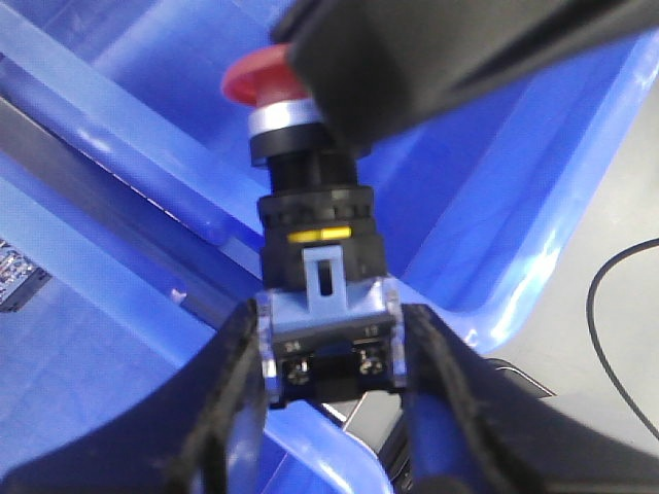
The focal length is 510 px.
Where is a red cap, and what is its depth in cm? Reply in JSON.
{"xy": [259, 79], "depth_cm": 11.6}
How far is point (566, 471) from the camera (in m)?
0.06
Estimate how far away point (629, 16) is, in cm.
8.5
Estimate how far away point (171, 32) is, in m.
0.36
